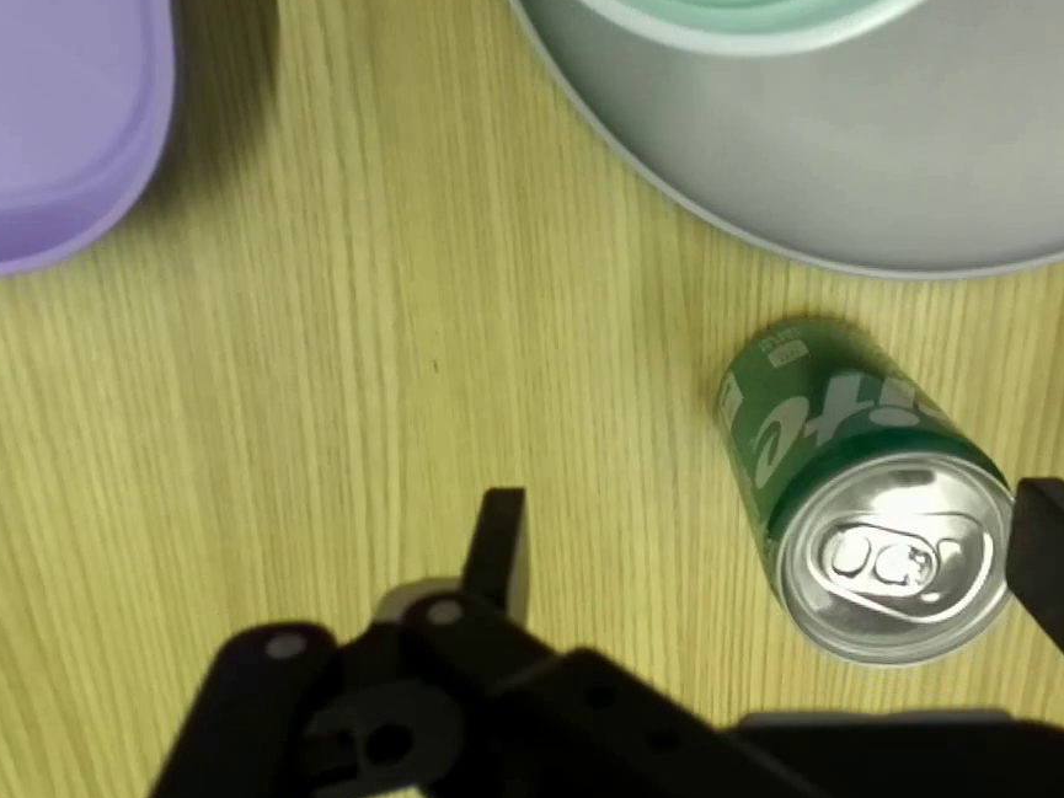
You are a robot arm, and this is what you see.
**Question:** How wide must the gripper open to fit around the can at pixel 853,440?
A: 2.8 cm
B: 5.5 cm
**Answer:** B

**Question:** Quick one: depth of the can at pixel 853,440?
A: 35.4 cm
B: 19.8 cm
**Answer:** B

